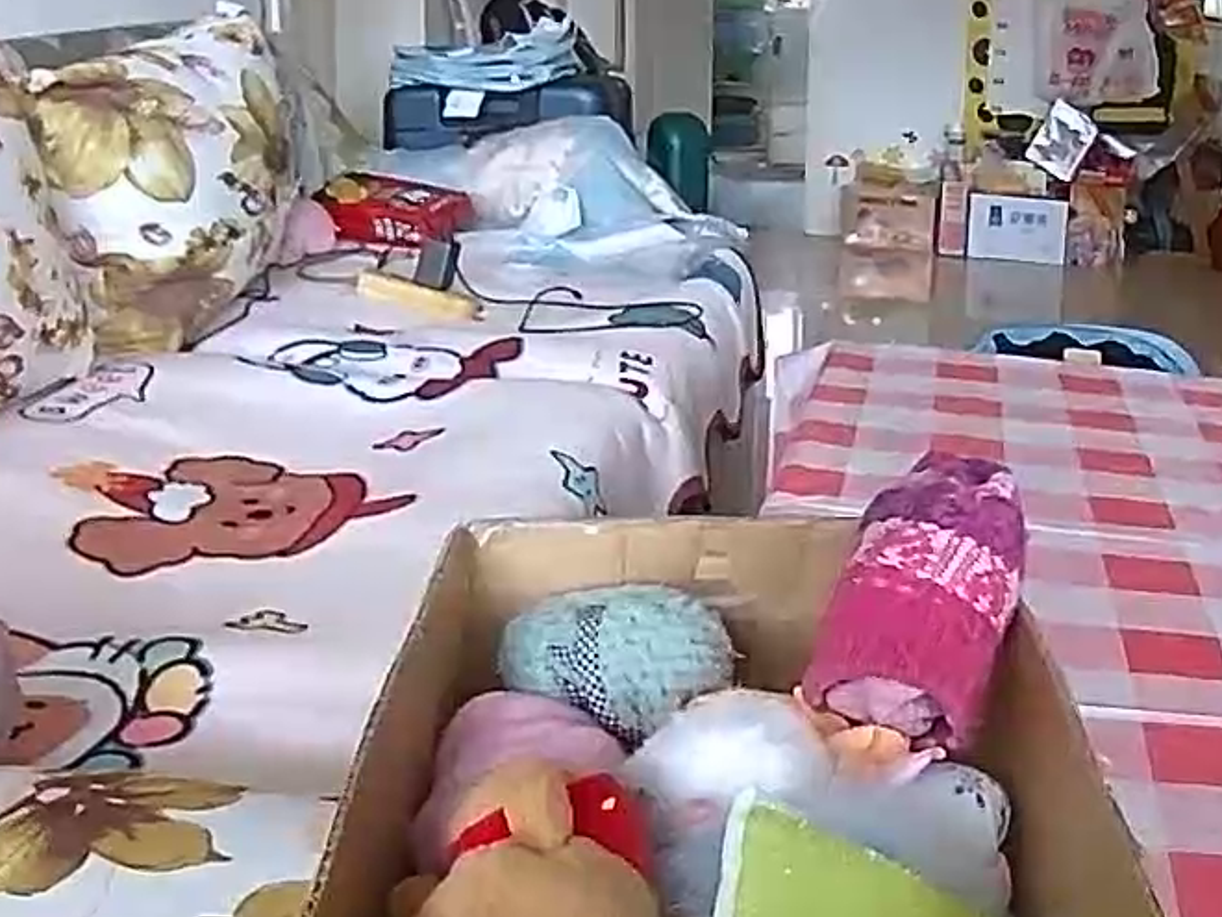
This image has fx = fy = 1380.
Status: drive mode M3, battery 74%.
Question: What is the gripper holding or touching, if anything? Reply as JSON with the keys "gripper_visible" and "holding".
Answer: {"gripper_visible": false, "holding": null}

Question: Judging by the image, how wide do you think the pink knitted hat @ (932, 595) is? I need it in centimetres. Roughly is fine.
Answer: About 6 centimeters.

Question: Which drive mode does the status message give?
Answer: M3

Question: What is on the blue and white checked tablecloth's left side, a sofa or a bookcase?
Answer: A sofa, but the cloth is red and white.

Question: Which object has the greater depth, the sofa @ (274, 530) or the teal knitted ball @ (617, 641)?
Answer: The sofa.

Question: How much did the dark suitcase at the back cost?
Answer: Can't tell from the photo.

